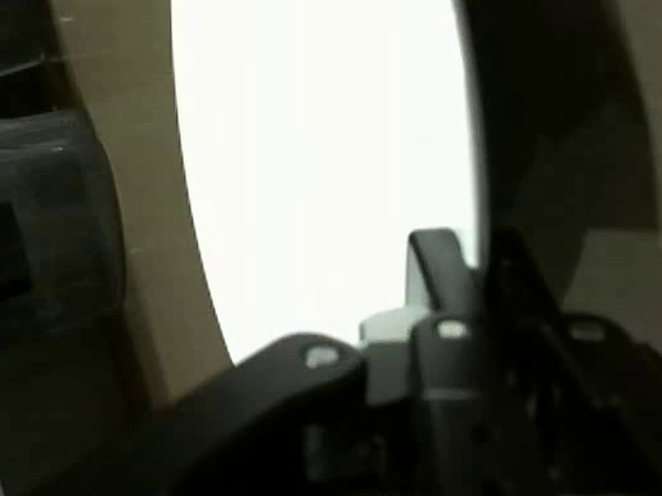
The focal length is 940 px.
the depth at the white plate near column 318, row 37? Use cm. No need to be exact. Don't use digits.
Twenty-three centimetres.

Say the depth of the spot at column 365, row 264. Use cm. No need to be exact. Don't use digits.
Twenty-three centimetres.

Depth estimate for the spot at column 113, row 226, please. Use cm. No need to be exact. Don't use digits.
Fifty-seven centimetres.

